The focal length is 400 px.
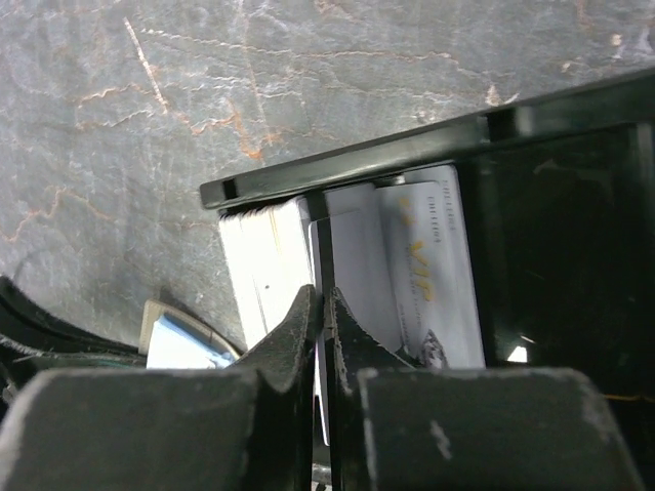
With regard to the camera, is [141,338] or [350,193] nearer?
[350,193]

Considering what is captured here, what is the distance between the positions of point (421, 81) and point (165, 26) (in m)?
0.170

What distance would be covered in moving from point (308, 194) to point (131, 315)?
0.267m

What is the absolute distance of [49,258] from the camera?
1.311ft

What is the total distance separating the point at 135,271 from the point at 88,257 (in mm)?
69

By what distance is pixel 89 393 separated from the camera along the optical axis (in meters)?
0.033

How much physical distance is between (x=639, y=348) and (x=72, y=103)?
391mm

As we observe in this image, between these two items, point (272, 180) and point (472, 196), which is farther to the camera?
point (472, 196)

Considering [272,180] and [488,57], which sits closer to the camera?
[272,180]

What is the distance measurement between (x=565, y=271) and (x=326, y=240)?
0.093 m

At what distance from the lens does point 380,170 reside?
0.384ft

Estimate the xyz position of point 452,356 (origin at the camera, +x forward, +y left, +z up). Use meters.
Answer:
(0.166, -0.052, -0.046)

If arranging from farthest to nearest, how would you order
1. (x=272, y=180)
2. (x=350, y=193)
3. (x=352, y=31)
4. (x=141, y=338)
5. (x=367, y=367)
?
(x=141, y=338)
(x=352, y=31)
(x=350, y=193)
(x=272, y=180)
(x=367, y=367)

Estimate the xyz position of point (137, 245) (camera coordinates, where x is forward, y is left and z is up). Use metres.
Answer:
(0.314, 0.149, 0.000)

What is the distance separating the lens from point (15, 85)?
0.354 meters

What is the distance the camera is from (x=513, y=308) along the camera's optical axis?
166 mm

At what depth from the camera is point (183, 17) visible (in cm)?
23.7

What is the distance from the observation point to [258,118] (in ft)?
0.741

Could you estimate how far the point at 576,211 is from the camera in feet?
0.484

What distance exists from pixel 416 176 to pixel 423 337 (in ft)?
0.224

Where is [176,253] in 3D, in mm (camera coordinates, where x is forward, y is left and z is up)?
(291, 110, -6)

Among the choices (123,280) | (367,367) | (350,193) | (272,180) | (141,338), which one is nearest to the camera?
(367,367)

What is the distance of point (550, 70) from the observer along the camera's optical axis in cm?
15.1
